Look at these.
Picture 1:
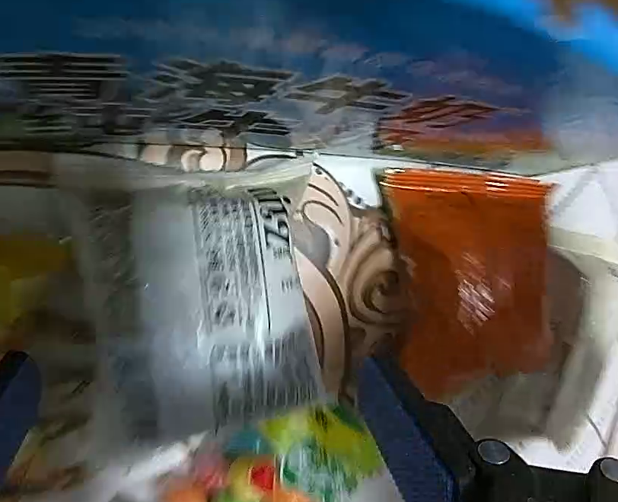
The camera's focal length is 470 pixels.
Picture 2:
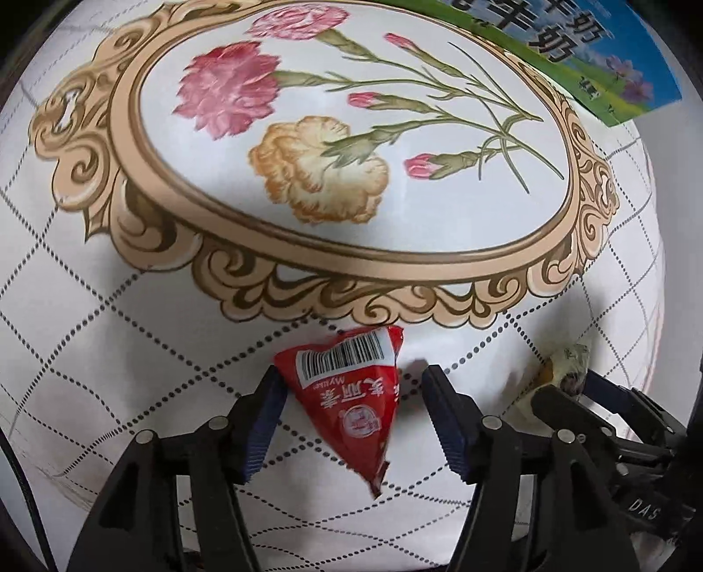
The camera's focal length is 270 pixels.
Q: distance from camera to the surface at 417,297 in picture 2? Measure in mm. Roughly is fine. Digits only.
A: 110
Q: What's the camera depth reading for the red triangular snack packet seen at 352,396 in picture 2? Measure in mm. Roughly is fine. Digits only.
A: 92
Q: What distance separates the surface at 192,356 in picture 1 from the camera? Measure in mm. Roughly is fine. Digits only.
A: 134
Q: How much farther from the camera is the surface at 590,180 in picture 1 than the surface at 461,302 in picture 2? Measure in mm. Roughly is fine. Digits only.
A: 111
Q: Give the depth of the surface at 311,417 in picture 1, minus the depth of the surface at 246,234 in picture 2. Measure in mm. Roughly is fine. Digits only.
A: 68
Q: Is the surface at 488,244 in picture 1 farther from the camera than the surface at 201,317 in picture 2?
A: yes
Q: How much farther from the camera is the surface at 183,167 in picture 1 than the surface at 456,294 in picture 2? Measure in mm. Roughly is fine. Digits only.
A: 27
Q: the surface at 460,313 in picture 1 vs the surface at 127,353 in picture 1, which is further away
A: surface at 460,313 in picture 1
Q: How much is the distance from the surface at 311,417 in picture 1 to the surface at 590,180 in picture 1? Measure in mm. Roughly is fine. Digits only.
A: 196
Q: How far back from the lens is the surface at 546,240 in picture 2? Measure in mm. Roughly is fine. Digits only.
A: 117
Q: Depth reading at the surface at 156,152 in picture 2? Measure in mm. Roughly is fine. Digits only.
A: 76
